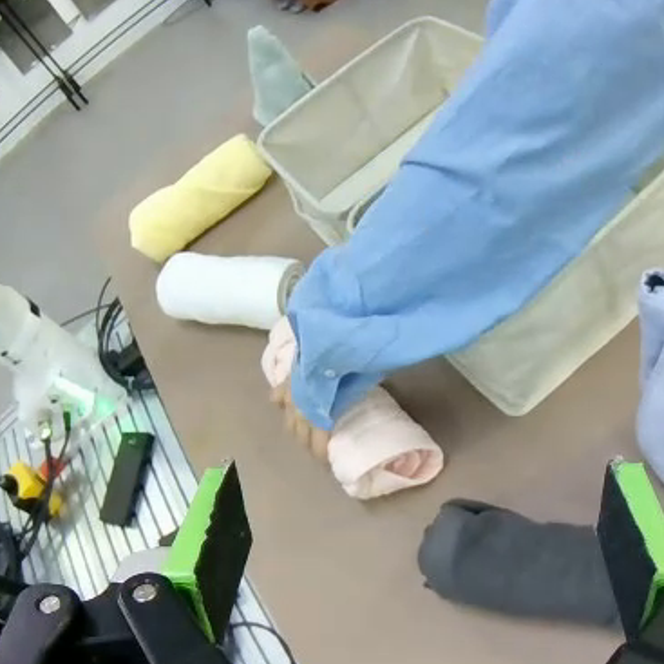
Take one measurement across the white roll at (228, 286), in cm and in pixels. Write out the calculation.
Real size ≈ 7.8 cm
Endpoints: (224, 323), (232, 258)
Size in the image = √((232 - 224)² + (323 - 258)²) = 65 px
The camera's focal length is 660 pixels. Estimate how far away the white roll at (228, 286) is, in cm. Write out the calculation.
Depth = focal length · real size / size in the image = 660 · 7.8 / 65 = 79.2 cm
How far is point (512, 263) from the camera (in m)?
0.444
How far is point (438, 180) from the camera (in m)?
0.413
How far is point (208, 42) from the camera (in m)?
3.434
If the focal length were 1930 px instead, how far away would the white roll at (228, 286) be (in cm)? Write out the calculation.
Depth = focal length · real size / size in the image = 1930 · 7.8 / 65 = 231.6 cm
